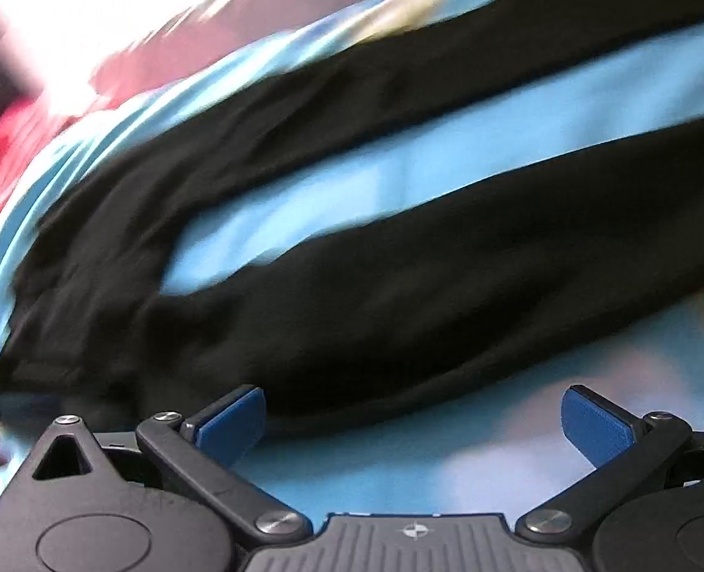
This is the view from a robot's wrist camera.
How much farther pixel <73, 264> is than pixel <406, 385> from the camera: twenty-two centimetres.
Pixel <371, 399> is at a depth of twenty centimetres.
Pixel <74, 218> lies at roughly forty-four centimetres from the camera.
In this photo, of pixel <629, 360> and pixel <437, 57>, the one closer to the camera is pixel <629, 360>.
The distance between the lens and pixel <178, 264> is thirty-five centimetres.
